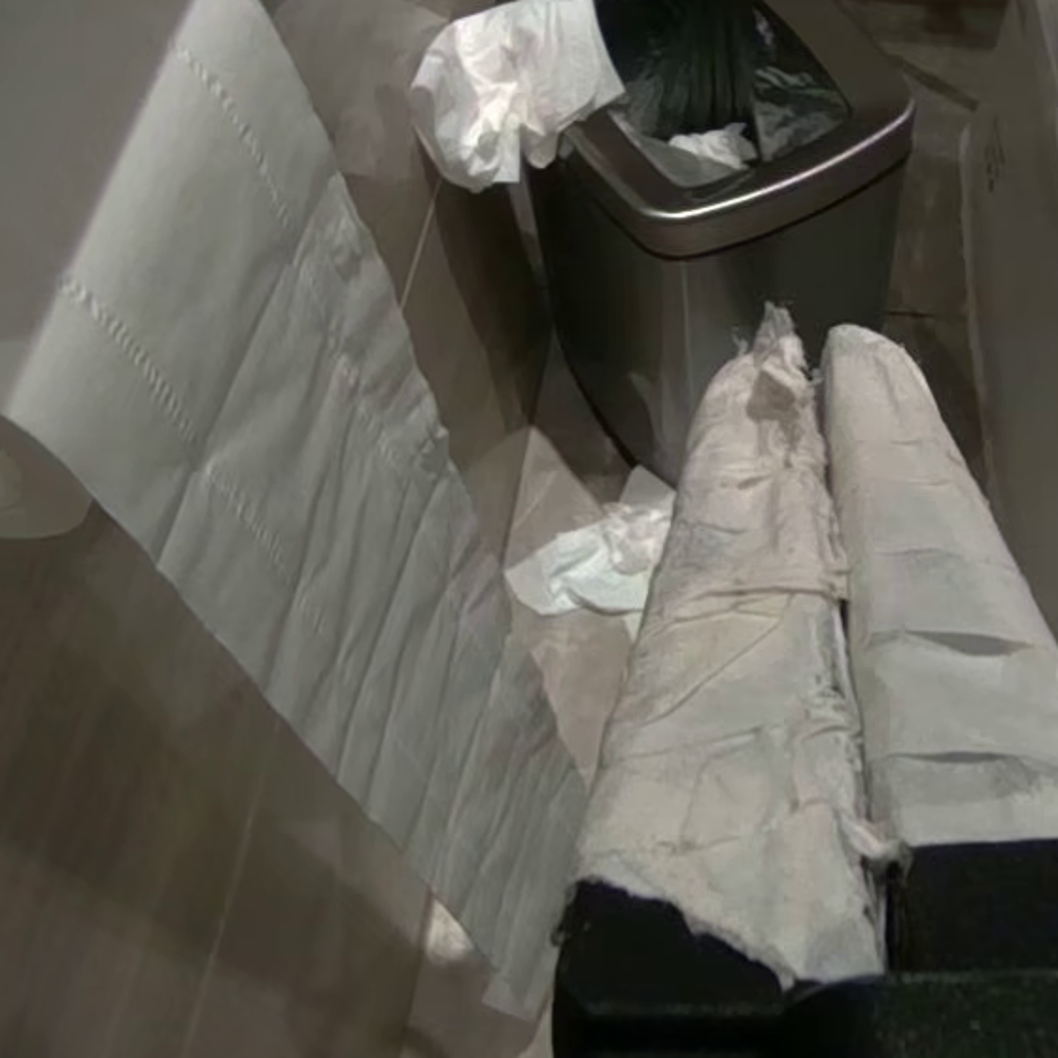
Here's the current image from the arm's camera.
Question: How wide is the tissue near 512,72, for grasping purposes? Tell me briefly.
Answer: Roughly 108 mm.

Question: please estimate depth for the tissue near 512,72
Tell me briefly.
Answer: About 673 mm.

